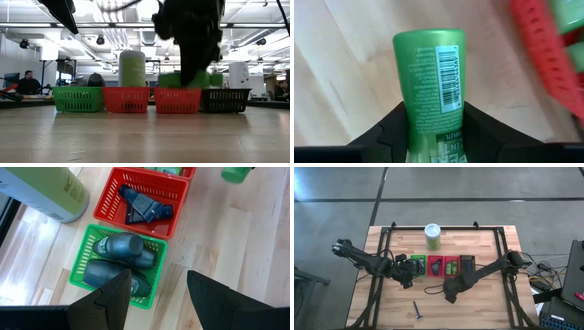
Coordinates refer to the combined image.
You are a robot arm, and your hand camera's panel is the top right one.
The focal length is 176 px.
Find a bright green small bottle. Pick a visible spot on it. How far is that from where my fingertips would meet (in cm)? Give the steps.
Where the fingertips would meet: pixel (437, 111), depth ≈ 10.9 cm
Bright green small bottle: pixel (429, 70), depth ≈ 8.1 cm
Forward = object depth − fingertip depth = 8.1 − 10.9 = -2.8 cm
Right of the fingertips ≈ -0.6 cm
Down from the fingertips ≈ -2.3 cm
Total distance = √(forward² + right² + down²) = √((-2.8)² + (-0.6)² + (-2.3)²) = 3.7 cm
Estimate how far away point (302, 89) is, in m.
0.176
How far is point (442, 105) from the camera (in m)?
0.083
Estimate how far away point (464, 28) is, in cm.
15.6
